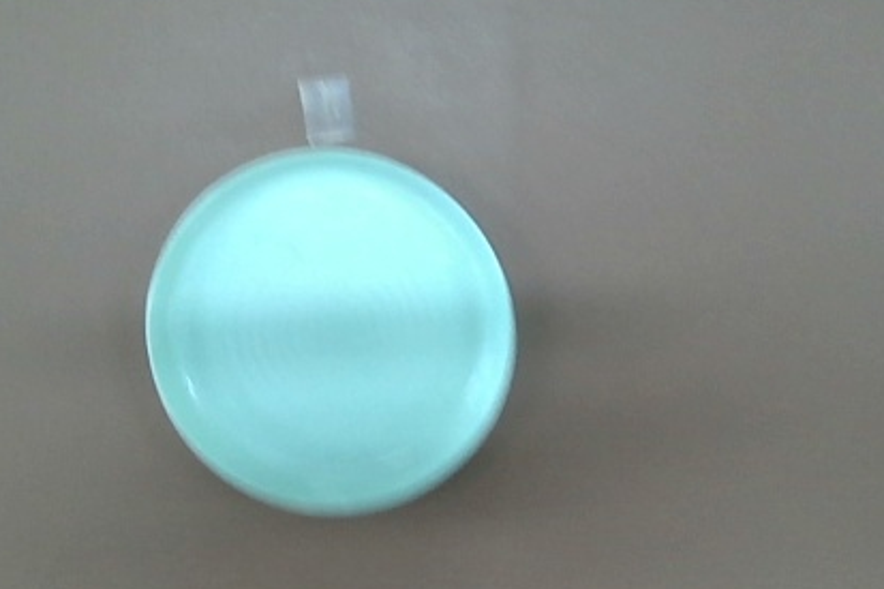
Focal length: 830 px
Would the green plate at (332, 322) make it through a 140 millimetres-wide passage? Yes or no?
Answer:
No
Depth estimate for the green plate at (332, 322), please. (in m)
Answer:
~0.431 metres
